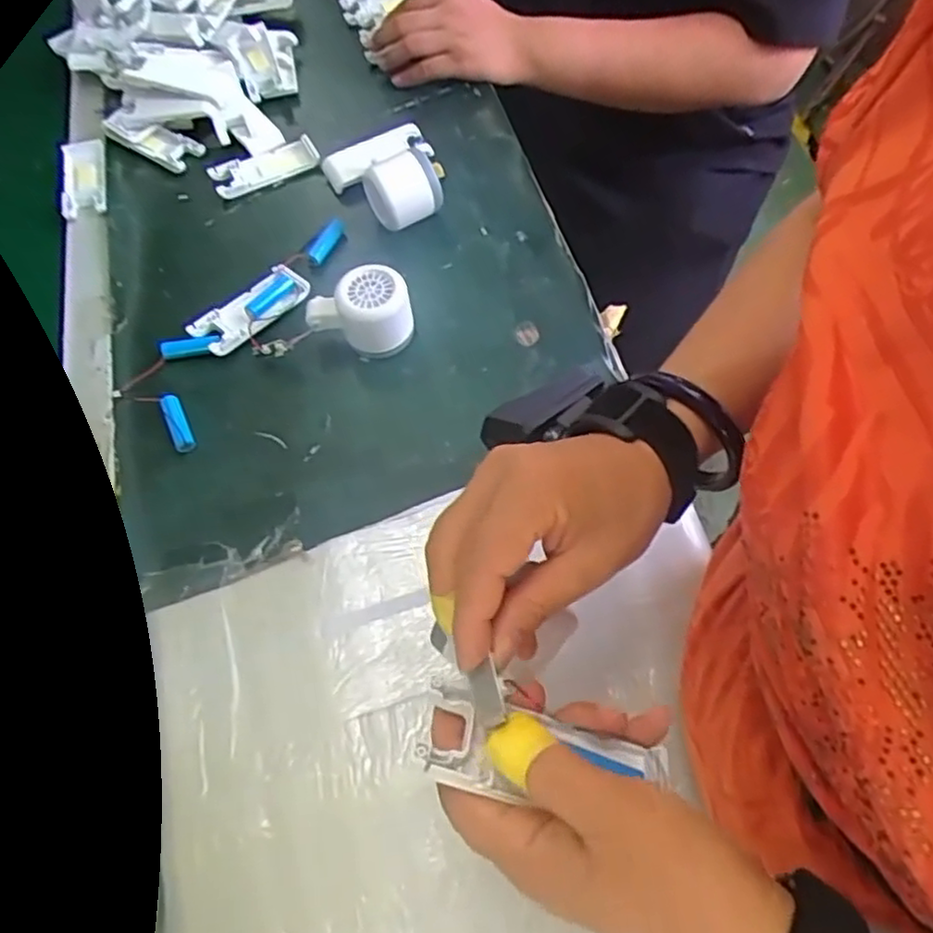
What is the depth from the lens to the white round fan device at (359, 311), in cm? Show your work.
Edges: (305, 314), (413, 314)
Real span parallel to the image plane ≈ 8.9 cm
Span in pixels = 413 - 305 = 108 px
Focal length ≈ 700 px
Depth = focal length × real span / span in pixels = 700 × 8.9 / 108 = 57.7 cm
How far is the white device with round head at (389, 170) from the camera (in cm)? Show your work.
Edges: (333, 190), (433, 149)
Real span parallel to the image plane ≈ 10.1 cm
Span in pixels = √((433 - 333)² + (190 - 149)²) = 108 px
Depth = focal length × real span / span in pixels = 700 × 10.1 / 108 = 65.5 cm
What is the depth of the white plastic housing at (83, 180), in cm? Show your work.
Edges: (73, 143), (76, 219)
Real span parallel to the image plane ≈ 7.5 cm
Span in pixels = √((76 - 73)² + (219 - 143)²) = 76 px
Depth = focal length × real span / span in pixels = 700 × 7.5 / 76 = 69.1 cm
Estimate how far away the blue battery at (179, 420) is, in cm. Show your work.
Edges: (166, 394), (188, 453)
Real span parallel to the image plane ≈ 4.9 cm
Span in pixels = √((188 - 166)² + (453 - 394)²) = 63 px
Depth = focal length × real span / span in pixels = 700 × 4.9 / 63 = 54.4 cm
